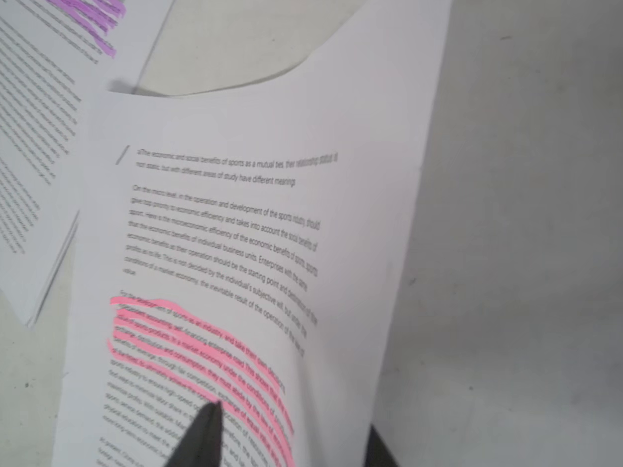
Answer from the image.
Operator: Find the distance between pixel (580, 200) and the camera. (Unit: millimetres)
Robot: 117 millimetres
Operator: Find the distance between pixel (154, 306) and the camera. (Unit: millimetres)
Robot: 176 millimetres
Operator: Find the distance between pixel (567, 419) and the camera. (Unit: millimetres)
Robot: 116 millimetres
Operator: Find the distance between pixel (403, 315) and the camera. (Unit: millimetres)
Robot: 134 millimetres
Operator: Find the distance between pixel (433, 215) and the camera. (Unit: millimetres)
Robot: 131 millimetres
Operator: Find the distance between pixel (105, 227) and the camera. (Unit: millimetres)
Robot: 191 millimetres
